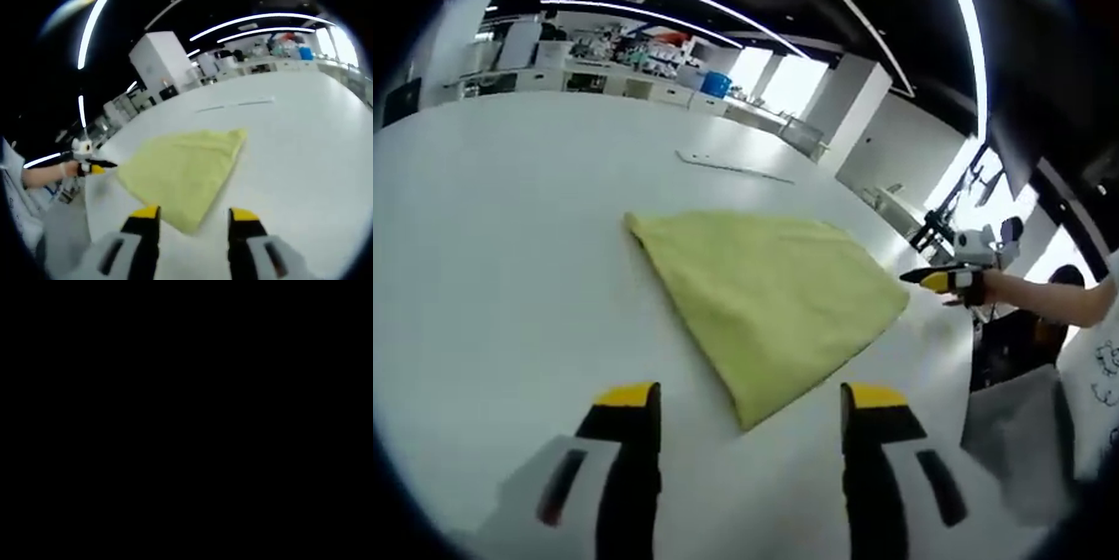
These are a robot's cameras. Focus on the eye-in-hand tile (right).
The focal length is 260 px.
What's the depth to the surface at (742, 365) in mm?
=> 165
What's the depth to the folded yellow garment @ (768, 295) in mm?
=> 228
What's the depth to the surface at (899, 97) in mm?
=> 3609
